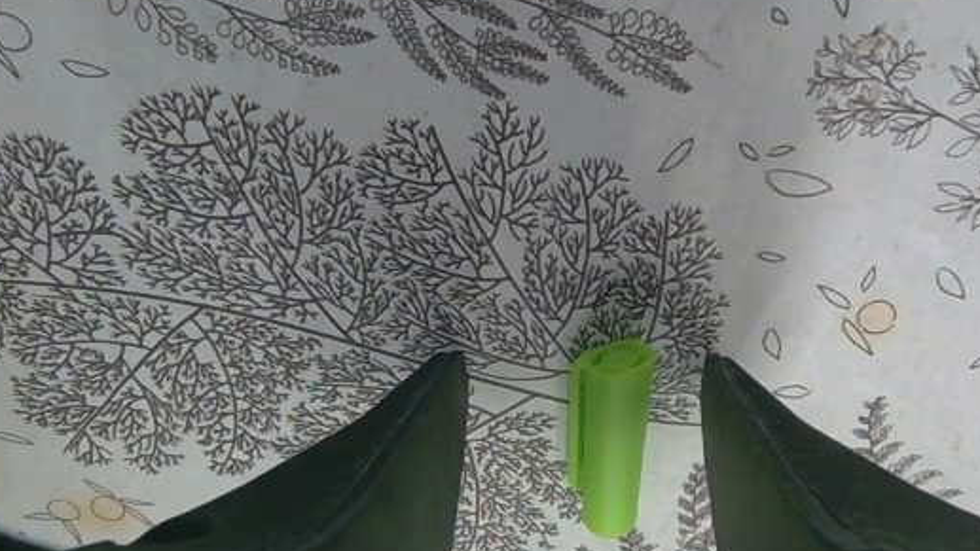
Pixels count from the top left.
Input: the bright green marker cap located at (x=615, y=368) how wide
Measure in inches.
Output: 0.6
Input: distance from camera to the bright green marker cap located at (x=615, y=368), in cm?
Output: 14.1
